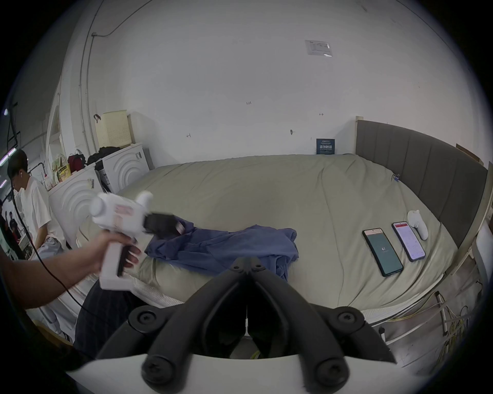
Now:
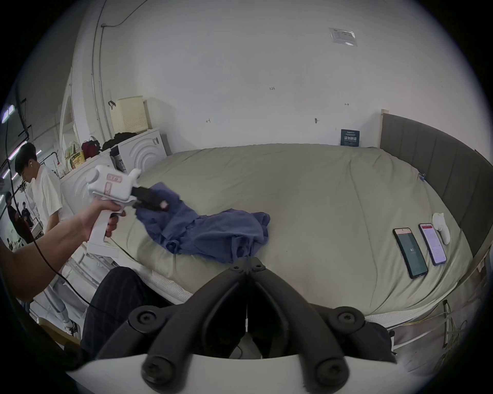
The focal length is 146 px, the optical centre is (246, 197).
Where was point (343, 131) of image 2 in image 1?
[318, 140]
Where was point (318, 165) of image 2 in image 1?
[290, 176]
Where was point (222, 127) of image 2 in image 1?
[202, 142]
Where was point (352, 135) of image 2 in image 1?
[328, 144]
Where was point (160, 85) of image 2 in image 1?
[144, 100]
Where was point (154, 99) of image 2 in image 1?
[137, 113]
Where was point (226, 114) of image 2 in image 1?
[205, 128]
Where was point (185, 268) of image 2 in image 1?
[164, 275]
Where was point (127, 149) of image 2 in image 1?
[111, 163]
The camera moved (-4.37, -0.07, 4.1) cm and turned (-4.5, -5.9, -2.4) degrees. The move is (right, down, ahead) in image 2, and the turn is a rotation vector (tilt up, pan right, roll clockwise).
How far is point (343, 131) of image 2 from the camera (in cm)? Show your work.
Same point in image 1: (318, 140)
Lens distortion: too large to triangulate
Depth: about 96.2 cm
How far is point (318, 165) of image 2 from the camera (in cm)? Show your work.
Same point in image 1: (290, 176)
Lens distortion: too large to triangulate
Depth: about 65.2 cm
